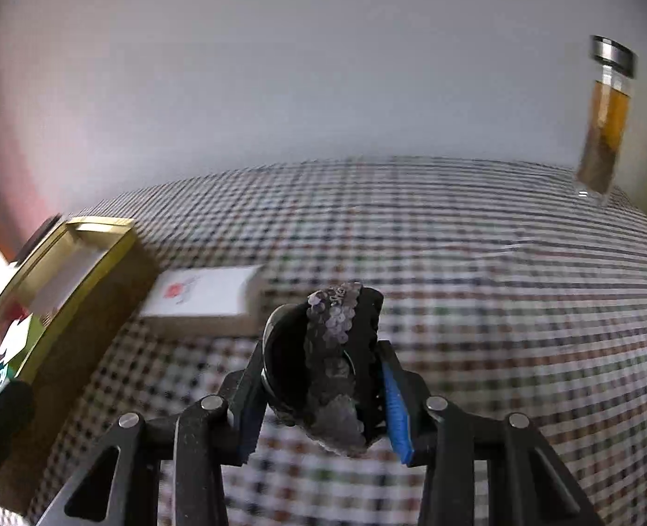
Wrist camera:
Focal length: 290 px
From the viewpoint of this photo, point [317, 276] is 19.1 centimeters away.
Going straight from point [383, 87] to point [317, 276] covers 23.8 centimeters.
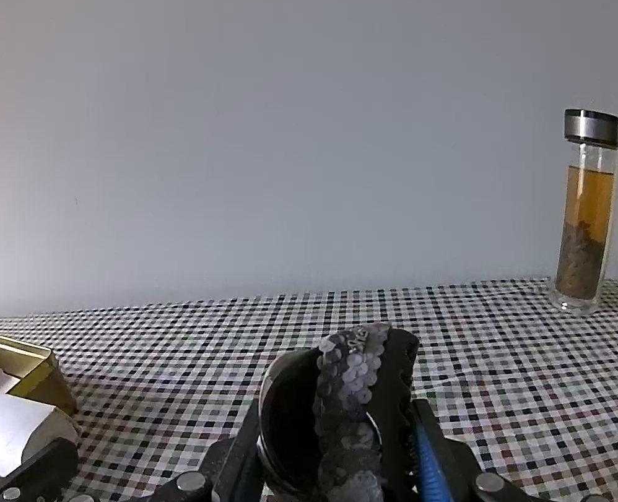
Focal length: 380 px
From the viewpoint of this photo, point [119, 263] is 43.7 centimeters away.
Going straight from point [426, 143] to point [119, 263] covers 38.5 centimeters.
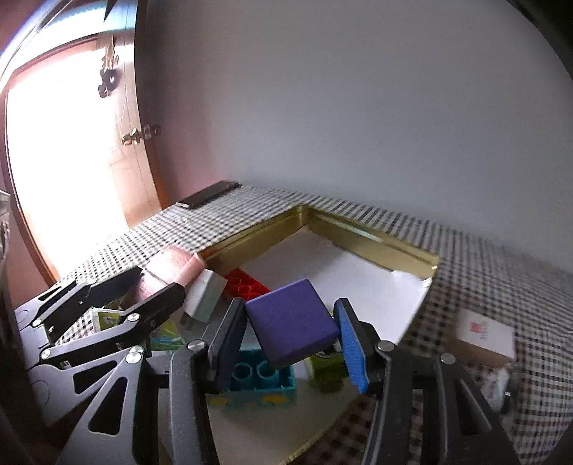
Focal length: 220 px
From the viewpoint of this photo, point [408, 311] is 18.2 centimeters away.
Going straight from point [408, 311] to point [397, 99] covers 32.6 centimeters.
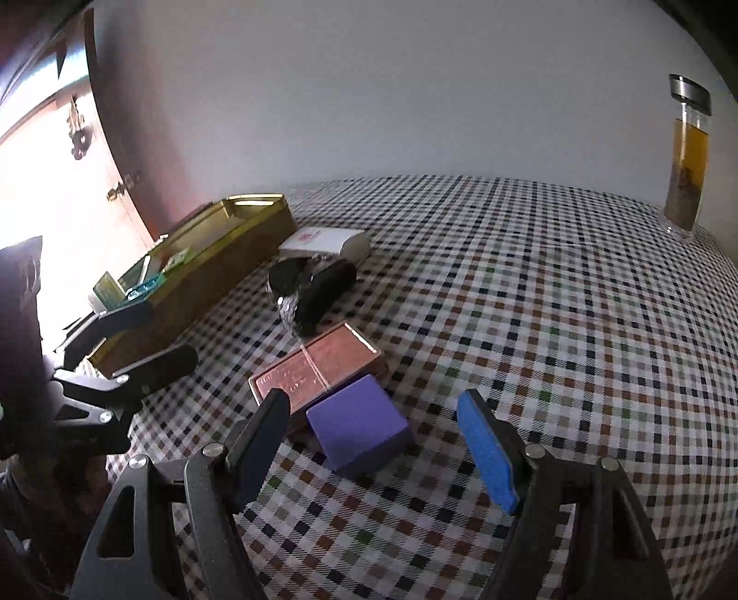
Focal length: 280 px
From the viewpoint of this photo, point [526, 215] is 25.5 centimeters away.
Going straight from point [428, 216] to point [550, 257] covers 13.7 centimeters.
